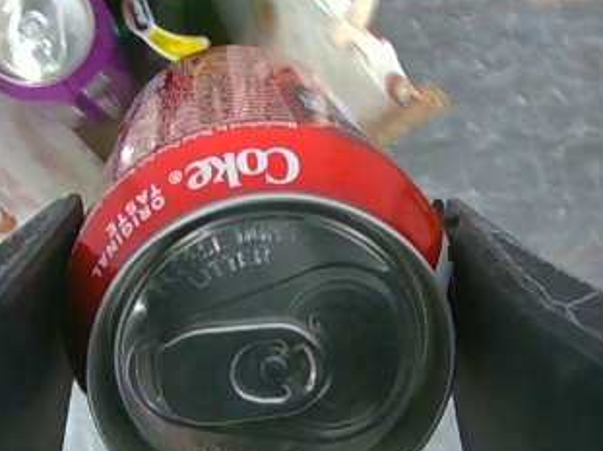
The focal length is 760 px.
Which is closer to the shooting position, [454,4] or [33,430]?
[33,430]

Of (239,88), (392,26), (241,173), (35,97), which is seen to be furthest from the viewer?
(392,26)

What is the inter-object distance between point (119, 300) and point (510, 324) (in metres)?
0.053

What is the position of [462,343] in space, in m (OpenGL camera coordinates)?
(0.026, -0.019, -0.127)

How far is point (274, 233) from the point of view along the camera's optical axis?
10.6 cm

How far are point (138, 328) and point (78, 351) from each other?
16 mm

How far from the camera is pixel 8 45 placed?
0.324m

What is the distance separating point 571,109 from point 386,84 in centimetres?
19.7

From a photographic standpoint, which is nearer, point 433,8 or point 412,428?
point 412,428

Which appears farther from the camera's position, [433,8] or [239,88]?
[433,8]

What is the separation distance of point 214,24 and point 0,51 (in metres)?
0.096

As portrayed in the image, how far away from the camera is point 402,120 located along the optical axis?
305mm

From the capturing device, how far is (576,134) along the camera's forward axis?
1.532 feet

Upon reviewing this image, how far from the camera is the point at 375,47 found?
309 mm

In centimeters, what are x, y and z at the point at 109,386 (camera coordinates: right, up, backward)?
(-2.8, -2.3, -11.2)

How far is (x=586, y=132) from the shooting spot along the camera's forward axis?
1.534ft

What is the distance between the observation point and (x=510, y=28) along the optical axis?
464 millimetres

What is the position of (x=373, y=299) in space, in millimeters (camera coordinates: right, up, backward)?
(10, -10, -111)

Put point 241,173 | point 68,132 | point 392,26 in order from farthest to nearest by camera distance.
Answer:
point 392,26 > point 68,132 > point 241,173

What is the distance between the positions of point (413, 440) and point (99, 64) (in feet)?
0.872

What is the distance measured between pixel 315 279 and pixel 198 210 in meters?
0.019

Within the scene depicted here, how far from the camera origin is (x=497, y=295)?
107 mm

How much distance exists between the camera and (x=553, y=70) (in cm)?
46.6
